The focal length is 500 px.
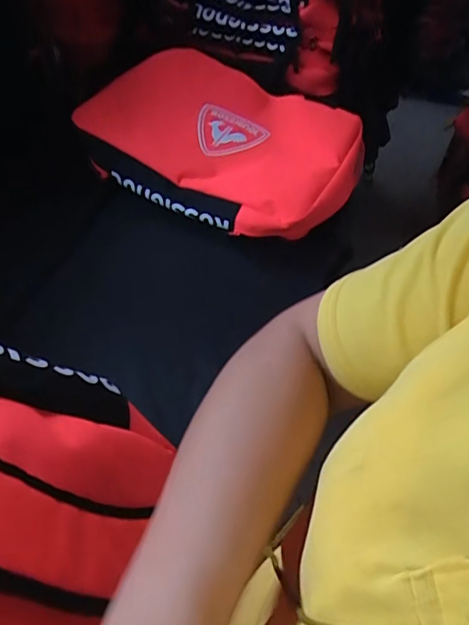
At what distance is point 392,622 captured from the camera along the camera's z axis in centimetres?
18.4

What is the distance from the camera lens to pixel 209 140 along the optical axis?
968 mm

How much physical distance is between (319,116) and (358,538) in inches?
37.60

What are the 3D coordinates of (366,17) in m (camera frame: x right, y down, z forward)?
(0.285, -0.634, 1.067)

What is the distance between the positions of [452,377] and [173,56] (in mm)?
995

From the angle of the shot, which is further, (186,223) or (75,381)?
(186,223)

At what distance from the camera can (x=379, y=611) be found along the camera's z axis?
0.188m

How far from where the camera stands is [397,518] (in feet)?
0.642

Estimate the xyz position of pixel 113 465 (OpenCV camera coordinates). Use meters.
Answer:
(-0.106, 0.133, 0.432)

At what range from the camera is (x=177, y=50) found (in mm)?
1016

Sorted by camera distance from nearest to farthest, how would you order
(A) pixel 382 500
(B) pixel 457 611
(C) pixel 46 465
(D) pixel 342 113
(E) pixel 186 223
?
(B) pixel 457 611, (A) pixel 382 500, (C) pixel 46 465, (E) pixel 186 223, (D) pixel 342 113

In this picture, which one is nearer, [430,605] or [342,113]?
[430,605]

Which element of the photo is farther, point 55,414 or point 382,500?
point 55,414

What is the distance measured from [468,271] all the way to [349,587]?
161mm

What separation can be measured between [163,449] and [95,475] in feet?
0.402

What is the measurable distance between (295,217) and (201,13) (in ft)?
2.008

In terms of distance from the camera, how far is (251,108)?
1.045 metres

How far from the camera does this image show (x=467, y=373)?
0.202 meters

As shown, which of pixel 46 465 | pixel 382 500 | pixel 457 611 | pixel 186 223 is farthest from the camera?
pixel 186 223

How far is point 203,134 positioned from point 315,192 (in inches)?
10.41

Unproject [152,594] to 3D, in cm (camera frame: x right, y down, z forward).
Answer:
(-3.6, 12.4, 21.9)

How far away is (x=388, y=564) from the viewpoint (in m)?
0.192

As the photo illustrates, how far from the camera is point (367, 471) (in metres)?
0.213
